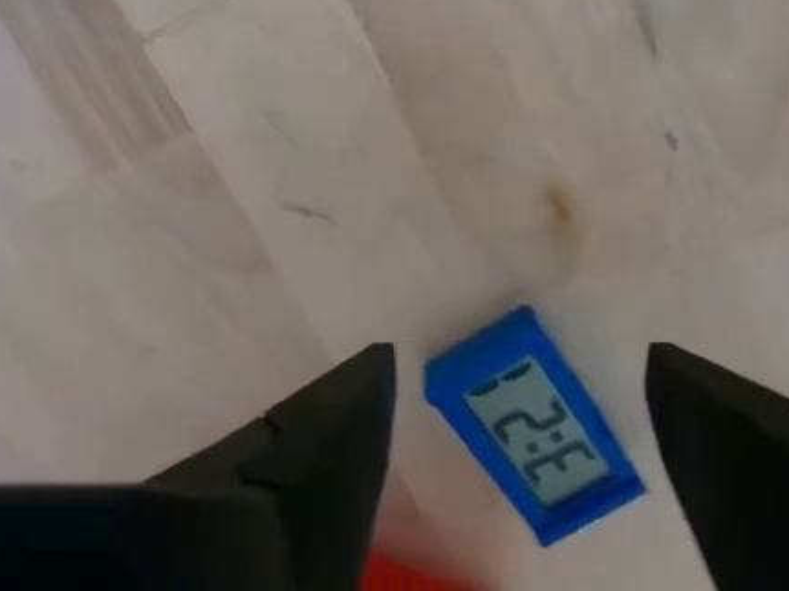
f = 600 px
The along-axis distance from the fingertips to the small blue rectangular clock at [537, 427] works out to 1.5 in.
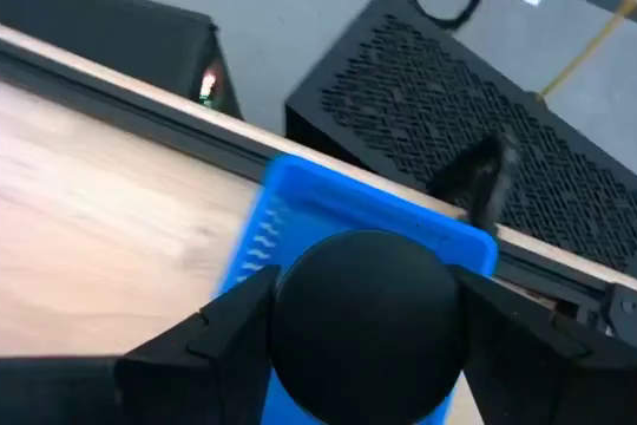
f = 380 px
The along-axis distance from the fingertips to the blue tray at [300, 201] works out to 4.5 in.
